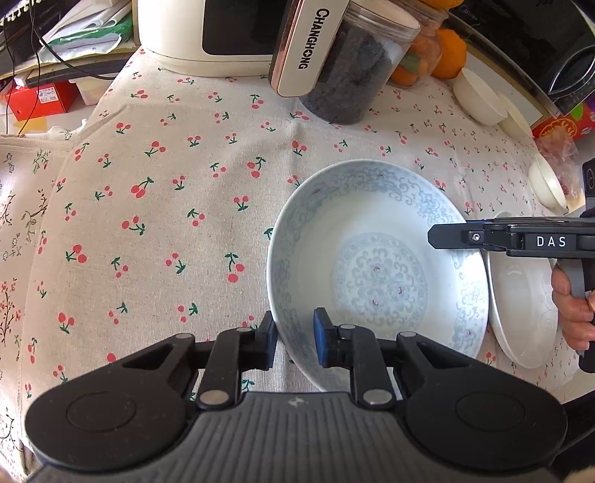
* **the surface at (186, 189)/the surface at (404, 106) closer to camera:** the surface at (186, 189)
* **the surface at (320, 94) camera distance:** 21 cm
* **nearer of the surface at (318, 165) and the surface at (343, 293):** the surface at (343, 293)
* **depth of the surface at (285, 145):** 21 cm
